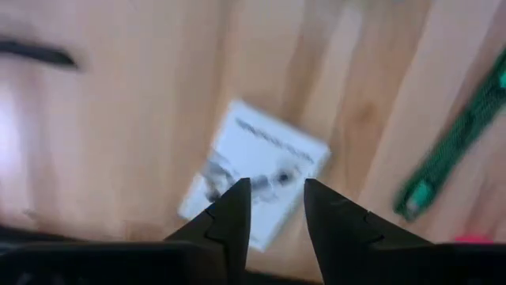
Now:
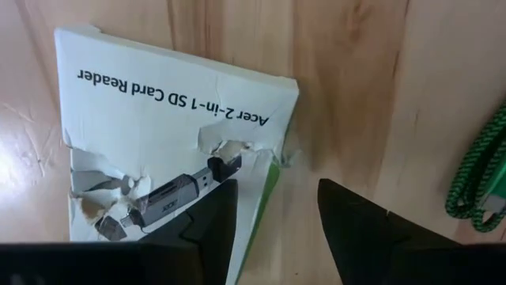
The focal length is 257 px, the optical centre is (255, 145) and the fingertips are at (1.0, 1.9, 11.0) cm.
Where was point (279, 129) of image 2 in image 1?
[316, 167]
